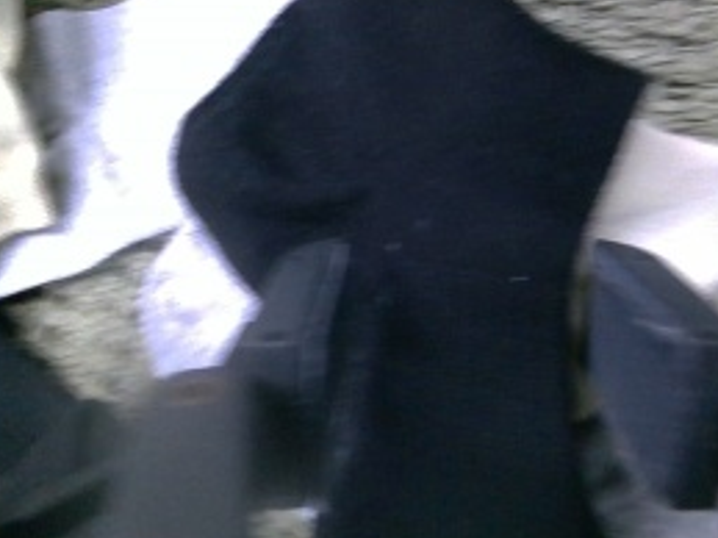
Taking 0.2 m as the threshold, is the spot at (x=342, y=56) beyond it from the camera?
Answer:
no
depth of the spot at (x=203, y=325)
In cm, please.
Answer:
That's 16.5 cm.
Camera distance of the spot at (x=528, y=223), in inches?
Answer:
Maybe 4.7 in.
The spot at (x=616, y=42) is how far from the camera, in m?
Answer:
About 0.141 m from the camera.
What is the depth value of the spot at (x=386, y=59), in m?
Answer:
I'd say 0.136 m.
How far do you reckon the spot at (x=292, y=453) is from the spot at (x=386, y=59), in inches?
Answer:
~3.7 in
